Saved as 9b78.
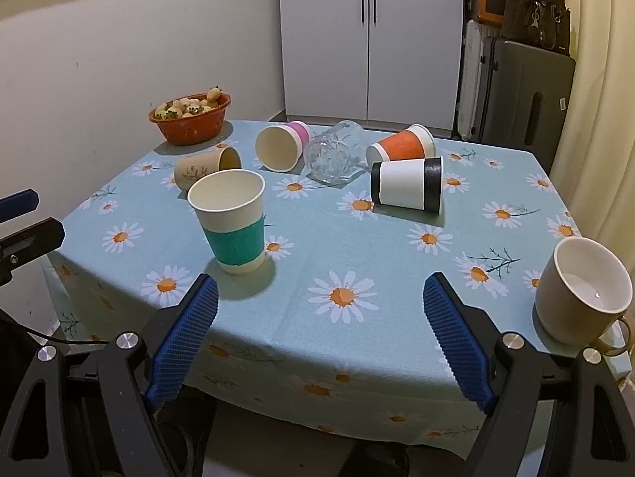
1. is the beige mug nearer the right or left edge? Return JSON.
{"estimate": "left"}
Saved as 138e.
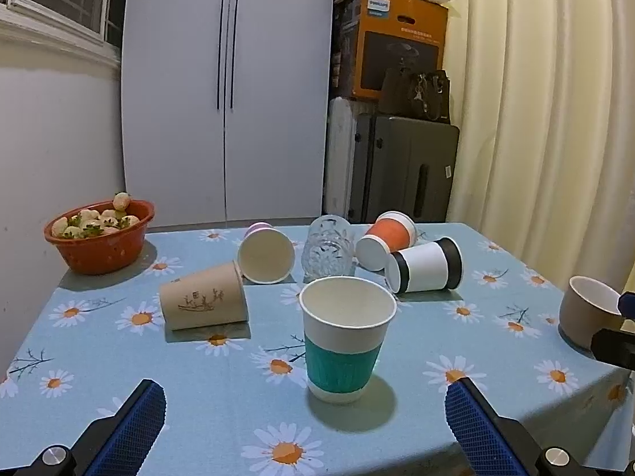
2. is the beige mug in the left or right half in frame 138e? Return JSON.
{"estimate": "right"}
